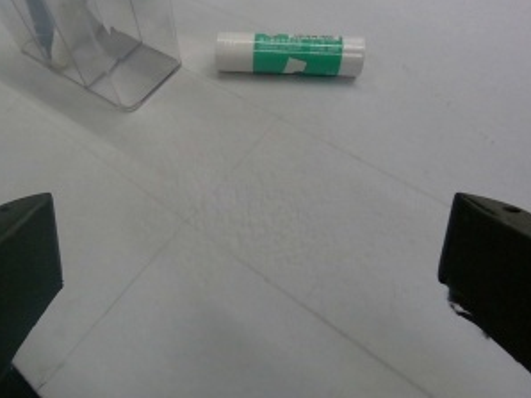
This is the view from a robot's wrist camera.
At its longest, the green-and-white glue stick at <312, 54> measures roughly 9.5 centimeters.
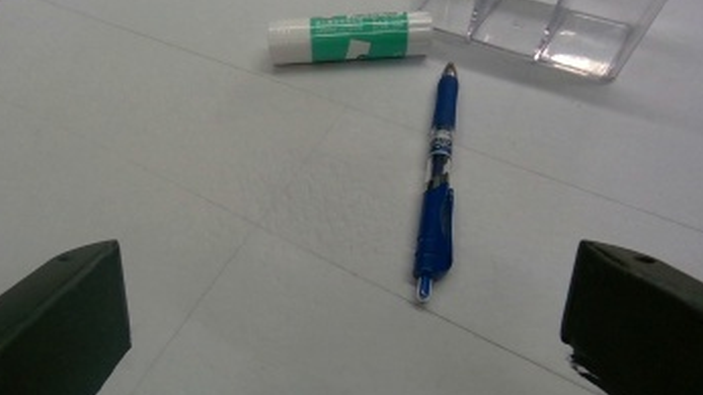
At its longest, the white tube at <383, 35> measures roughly 9.5 centimeters.
